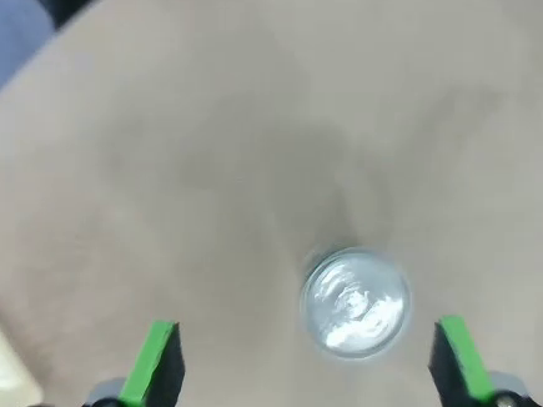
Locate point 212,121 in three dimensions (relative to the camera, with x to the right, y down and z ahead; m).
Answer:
(-0.046, -0.064, 0.347)

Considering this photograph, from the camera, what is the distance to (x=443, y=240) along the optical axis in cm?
33.3

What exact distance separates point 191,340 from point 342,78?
23.7 centimetres

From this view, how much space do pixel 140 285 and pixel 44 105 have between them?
178mm

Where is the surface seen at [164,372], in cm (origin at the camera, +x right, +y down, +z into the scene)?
(-3.0, 4.7, 11.9)

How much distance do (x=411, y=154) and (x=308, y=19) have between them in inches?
5.36

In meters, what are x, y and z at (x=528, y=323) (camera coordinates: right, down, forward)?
(0.213, 0.100, 0.326)

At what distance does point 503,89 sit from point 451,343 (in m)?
0.294

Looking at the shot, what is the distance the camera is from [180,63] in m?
0.351

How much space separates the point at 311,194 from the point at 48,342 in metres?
0.257

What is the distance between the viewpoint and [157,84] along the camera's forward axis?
1.151 feet

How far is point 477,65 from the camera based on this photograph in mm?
338

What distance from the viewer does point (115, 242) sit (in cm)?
34.7

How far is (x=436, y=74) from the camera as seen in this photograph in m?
0.339

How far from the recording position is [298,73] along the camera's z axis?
0.345m

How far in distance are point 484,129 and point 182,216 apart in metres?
0.251

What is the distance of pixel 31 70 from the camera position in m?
0.358

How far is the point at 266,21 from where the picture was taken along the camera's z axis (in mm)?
348
